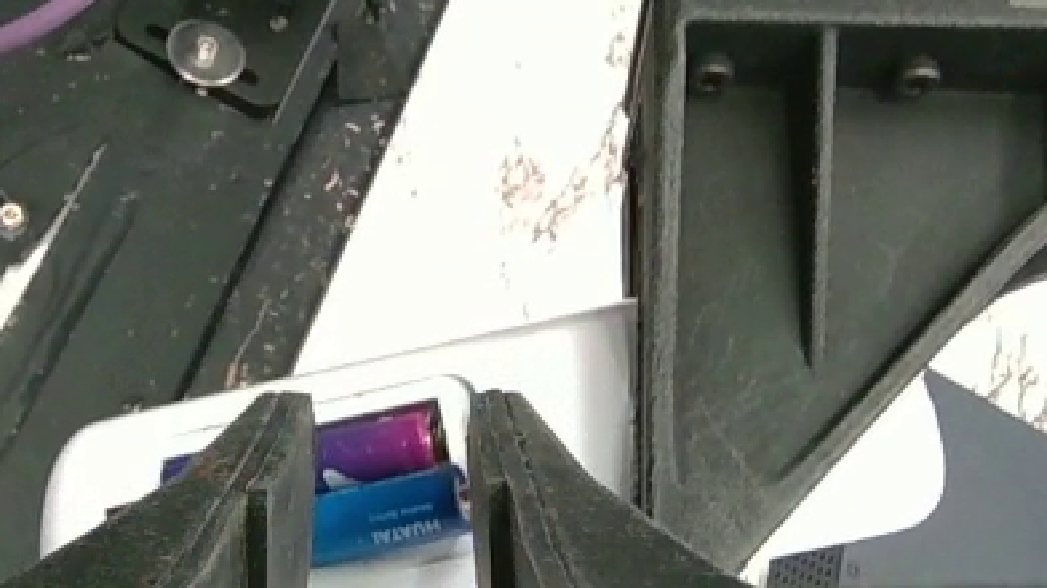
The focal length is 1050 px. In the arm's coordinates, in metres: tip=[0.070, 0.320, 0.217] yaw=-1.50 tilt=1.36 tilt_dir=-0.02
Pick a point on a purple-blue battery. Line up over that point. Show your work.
Purple-blue battery: at (383, 431)
Going straight down, the gripper lands at: (366, 439)
Error right in the picture ≈ 0.003 m
Error up in the picture ≈ 0.002 m
Picture right, in the arm's axes = (cos(yaw), sin(yaw)) = (cos(-1.50), sin(-1.50)) = (0.071, -0.997)
Picture up, in the arm's axes = (-sin(yaw), cos(yaw)) = (0.997, 0.071)
Move = error right × picture right + error up × picture up = 0.003 × (0.071, -0.997) + 0.002 × (0.997, 0.071) = (0.002, -0.003) m
Target = tip + move = (0.070, 0.320) + (0.002, -0.003) = (0.072, 0.317) m
Distance to move = √(0.002² + (-0.003)²) = 0.004 m
Lined up already (within 0.02 m)? 0.004 < 0.02, so yes
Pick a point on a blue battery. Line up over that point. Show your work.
Blue battery: at (388, 517)
Going straight down, the gripper lands at: (366, 439)
Error right in the picture ≈ 0.003 m
Error up in the picture ≈ -0.011 m
Picture right, in the arm's axes = (cos(yaw), sin(yaw)) = (cos(-1.50), sin(-1.50)) = (0.071, -0.997)
Picture up, in the arm's axes = (-sin(yaw), cos(yaw)) = (0.997, 0.071)
Move = error right × picture right + error up × picture up = 0.003 × (0.071, -0.997) + (-0.011) × (0.997, 0.071) = (-0.011, -0.004) m
Target = tip + move = (0.070, 0.320) + (-0.011, -0.004) = (0.059, 0.316) m
Distance to move = √((-0.011)² + (-0.004)²) = 0.012 m
Lined up already (within 0.02 m)? 0.012 < 0.02, so yes
